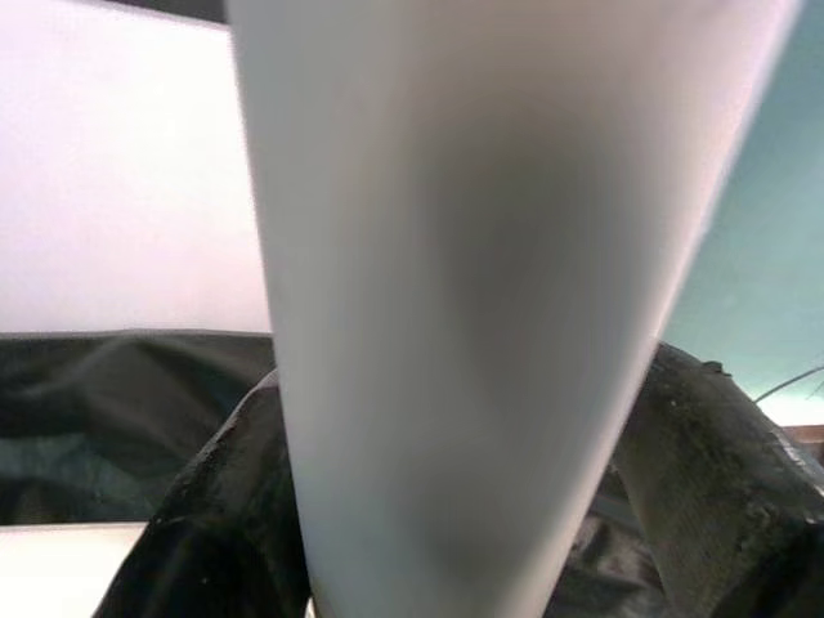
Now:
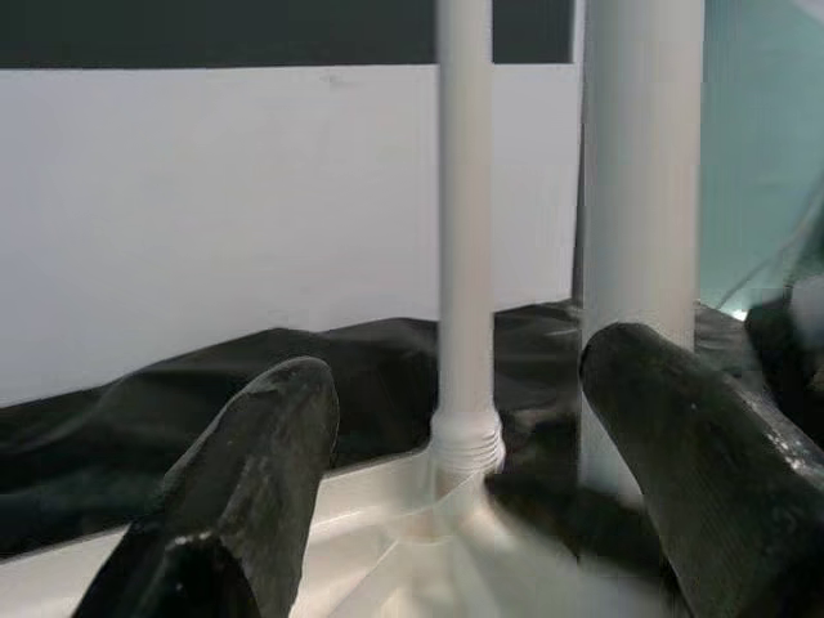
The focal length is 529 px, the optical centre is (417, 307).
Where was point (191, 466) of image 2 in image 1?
on the gripper
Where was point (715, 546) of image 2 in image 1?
on the gripper
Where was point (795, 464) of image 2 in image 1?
on the gripper
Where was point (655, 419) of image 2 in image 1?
on the gripper
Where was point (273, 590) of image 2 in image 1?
on the gripper
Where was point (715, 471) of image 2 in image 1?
on the gripper
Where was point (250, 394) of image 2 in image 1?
on the gripper
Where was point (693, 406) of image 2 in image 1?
on the gripper
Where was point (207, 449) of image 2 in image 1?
on the gripper
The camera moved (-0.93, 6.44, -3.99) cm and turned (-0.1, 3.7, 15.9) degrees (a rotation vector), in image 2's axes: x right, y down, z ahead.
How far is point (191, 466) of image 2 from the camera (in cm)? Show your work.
Same point in image 1: it moves with the camera, so can't triangulate
Estimated depth ≈ 6.5 cm
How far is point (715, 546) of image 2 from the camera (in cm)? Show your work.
Same point in image 1: it moves with the camera, so can't triangulate
Estimated depth ≈ 6.7 cm
